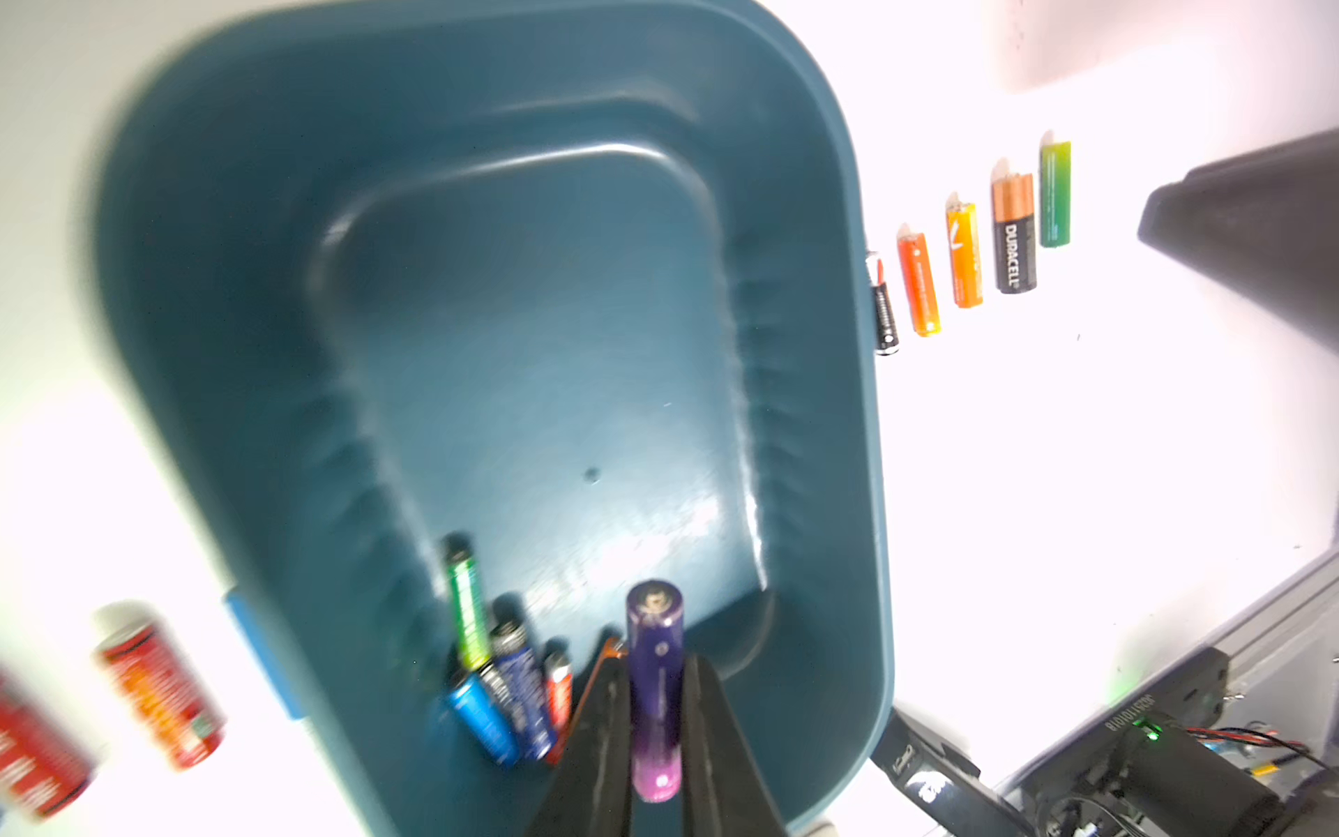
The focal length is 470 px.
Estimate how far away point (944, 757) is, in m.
0.26
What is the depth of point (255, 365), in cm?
11.7
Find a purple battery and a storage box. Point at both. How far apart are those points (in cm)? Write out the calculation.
Purple battery: pixel (656, 689), depth ~ 8.1 cm
Storage box: pixel (542, 347), depth ~ 16.9 cm
Gap across the image ~ 7.9 cm
Depth gap = 16.9 - 8.1 = 8.8 cm
Total distance = sqrt(gap across the image**2 + depth gap**2) = sqrt(7.9**2 + 8.8**2) = 11.8 cm
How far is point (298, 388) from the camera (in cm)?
13.2
